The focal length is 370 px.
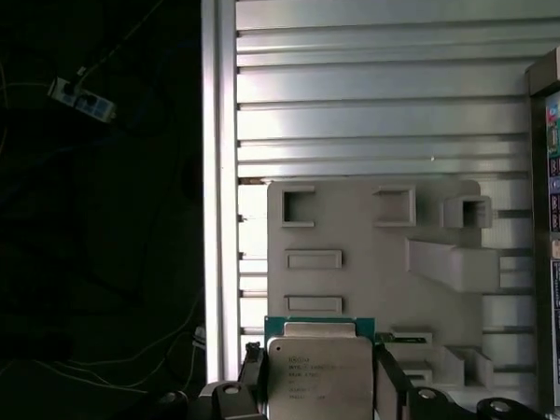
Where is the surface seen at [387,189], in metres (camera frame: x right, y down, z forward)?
(0.101, -0.019, 0.346)

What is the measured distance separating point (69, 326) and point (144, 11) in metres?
1.088

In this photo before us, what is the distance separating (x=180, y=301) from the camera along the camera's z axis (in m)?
1.219

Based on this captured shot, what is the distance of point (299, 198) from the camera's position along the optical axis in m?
0.384

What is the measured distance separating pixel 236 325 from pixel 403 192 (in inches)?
8.58

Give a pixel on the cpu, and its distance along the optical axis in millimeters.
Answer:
[320, 381], 143 millimeters

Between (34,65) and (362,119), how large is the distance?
51.97 inches

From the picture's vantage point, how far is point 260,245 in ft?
1.282

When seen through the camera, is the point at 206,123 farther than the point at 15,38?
No

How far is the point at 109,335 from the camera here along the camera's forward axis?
1230 mm

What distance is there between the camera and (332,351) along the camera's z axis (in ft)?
0.472

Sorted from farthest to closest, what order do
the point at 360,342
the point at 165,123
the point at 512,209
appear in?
the point at 165,123, the point at 512,209, the point at 360,342

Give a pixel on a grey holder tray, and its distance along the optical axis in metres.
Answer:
(357, 240), 0.378 metres

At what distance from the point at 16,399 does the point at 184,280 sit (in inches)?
28.92

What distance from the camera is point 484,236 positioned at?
0.377 meters

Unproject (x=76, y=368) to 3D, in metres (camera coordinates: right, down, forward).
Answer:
(-0.698, 0.542, 1.240)

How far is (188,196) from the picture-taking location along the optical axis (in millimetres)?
1218

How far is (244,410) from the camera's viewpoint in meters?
0.096

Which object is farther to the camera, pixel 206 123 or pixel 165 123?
pixel 165 123
